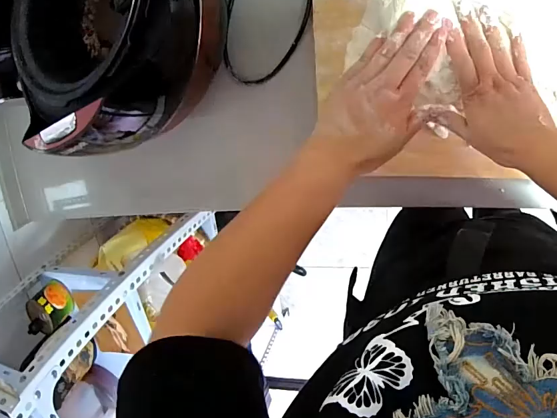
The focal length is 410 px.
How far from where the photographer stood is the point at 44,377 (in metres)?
0.50

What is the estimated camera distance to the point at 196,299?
35.8 cm

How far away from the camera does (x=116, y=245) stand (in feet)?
2.77

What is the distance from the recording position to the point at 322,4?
0.49 metres

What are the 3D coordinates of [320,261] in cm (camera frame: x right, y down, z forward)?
(15.7, 19.2, 150.2)

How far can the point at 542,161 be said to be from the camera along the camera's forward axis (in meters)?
0.32

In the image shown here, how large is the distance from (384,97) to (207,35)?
225mm

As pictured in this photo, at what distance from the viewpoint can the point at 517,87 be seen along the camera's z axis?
36.1 centimetres

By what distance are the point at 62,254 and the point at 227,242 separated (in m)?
0.73

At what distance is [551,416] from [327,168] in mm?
289

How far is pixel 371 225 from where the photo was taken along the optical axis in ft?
4.65

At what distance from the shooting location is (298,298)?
162.7 cm

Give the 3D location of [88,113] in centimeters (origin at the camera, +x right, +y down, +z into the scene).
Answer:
(-19.7, -9.7, 37.6)

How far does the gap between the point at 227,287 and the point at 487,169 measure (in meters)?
0.38

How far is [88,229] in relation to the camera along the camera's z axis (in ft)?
3.23

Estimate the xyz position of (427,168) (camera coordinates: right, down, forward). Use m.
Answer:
(0.202, -0.058, 0.536)
